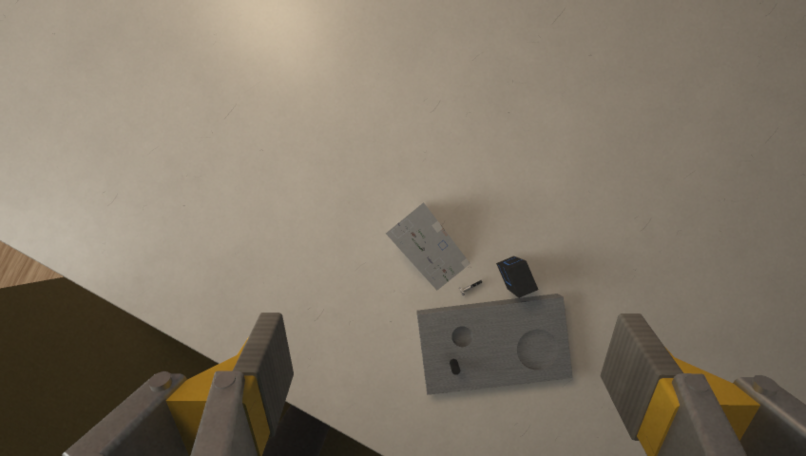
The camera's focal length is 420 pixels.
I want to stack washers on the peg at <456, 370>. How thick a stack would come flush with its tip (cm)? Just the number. 2.1
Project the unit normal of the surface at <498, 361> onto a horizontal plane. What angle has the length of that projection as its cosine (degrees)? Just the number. 90
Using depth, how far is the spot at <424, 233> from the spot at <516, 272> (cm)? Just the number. 9.5
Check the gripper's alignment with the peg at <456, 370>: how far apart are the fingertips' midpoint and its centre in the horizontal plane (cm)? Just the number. 11.8
